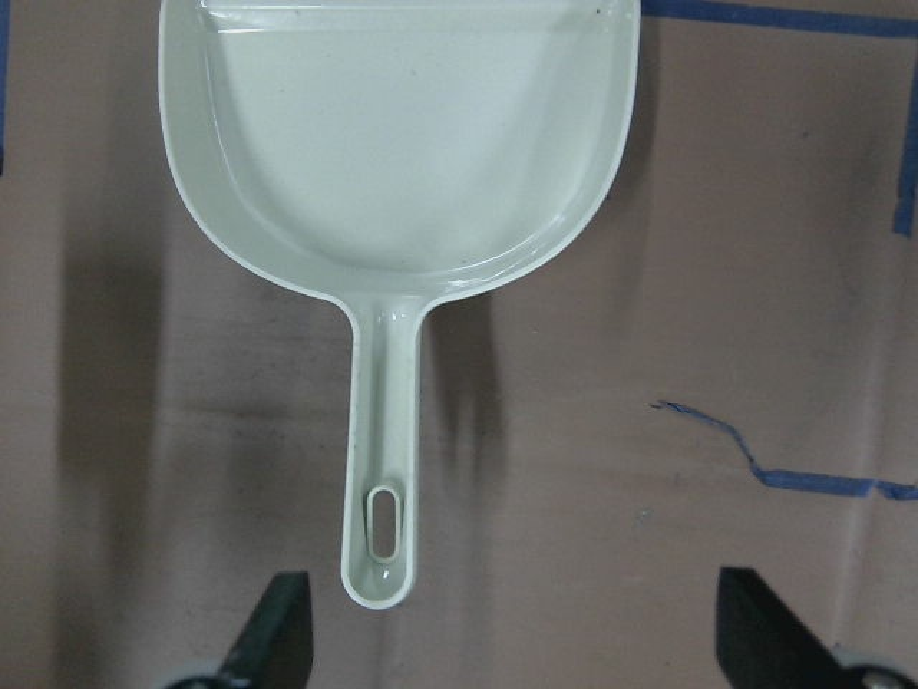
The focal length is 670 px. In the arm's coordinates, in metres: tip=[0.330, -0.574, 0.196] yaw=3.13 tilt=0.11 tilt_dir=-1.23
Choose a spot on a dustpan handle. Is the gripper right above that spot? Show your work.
Dustpan handle: at (380, 491)
Going straight down, the gripper lands at: (499, 446)
Offset right in the image ≈ -0.053 m
Offset up in the image ≈ -0.007 m
Image right, in the arm's axes = (cos(yaw), sin(yaw)) = (cos(3.13), sin(3.13)) = (-1.000, 0.012)
Image up, in the arm's axes = (-sin(yaw), cos(yaw)) = (-0.012, -1.000)
Move = offset right × image right + offset up × image up = -0.053 × (-1.000, 0.012) + (-0.007) × (-0.012, -1.000) = (0.053, 0.006) m
Target = tip + move = (0.330, -0.574) + (0.053, 0.006) = (0.383, -0.568) m
Distance to move = √(0.053² + 0.006²) = 0.053 m
Lined up (within 0.02 m)? 0.053 ≥ 0.02, so no
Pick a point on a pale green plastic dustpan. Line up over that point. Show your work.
Pale green plastic dustpan: at (390, 158)
Going straight down, the gripper lands at: (499, 446)
Offset right in the image ≈ -0.054 m
Offset up in the image ≈ 0.154 m
Image right, in the arm's axes = (cos(yaw), sin(yaw)) = (cos(3.13), sin(3.13)) = (-1.000, 0.012)
Image up, in the arm's axes = (-sin(yaw), cos(yaw)) = (-0.012, -1.000)
Move = offset right × image right + offset up × image up = -0.054 × (-1.000, 0.012) + 0.154 × (-0.012, -1.000) = (0.052, -0.155) m
Target = tip + move = (0.330, -0.574) + (0.052, -0.155) = (0.382, -0.729) m
Distance to move = √(0.052² + (-0.155)²) = 0.163 m
Lined up before the move (within 0.02 m)? 0.163 ≥ 0.02, so no
